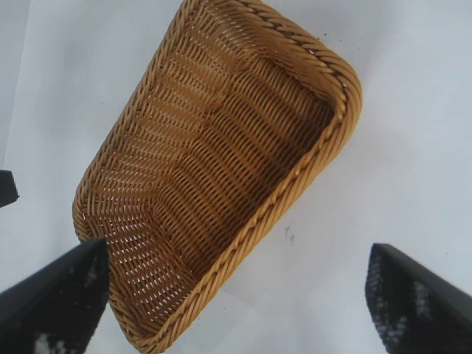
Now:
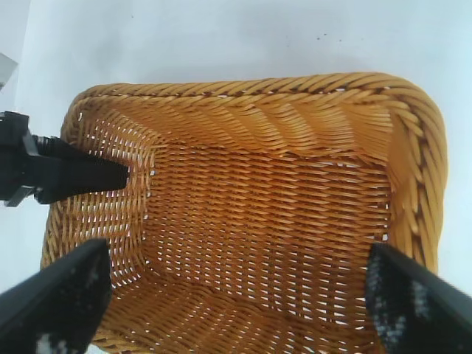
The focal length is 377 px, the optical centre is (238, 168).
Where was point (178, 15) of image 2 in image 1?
hidden
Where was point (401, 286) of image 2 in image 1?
on the gripper
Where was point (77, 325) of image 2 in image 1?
on the gripper
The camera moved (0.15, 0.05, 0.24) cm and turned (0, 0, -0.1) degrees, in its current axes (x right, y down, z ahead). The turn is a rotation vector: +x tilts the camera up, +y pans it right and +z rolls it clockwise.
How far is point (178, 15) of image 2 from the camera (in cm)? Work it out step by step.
In image 1: hidden, so can't triangulate
Depth ≈ 43.9 cm
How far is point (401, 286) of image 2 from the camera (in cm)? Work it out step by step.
In image 1: it moves with the camera, so can't triangulate
Depth ≈ 9.9 cm
